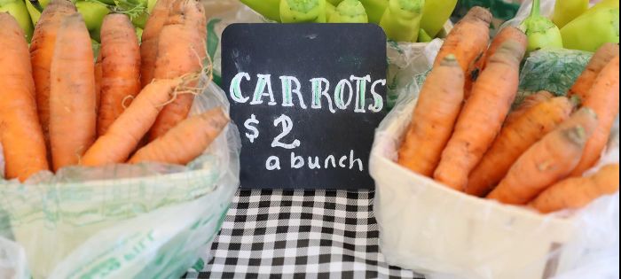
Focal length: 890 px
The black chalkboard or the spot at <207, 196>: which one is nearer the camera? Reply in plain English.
I'd say the spot at <207, 196>.
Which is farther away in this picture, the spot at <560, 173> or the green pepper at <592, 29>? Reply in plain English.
The farther one is the green pepper at <592, 29>.
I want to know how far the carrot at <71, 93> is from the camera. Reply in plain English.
762 millimeters.
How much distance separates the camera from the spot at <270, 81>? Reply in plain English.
The depth is 863 millimeters.
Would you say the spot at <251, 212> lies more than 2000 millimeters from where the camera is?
No
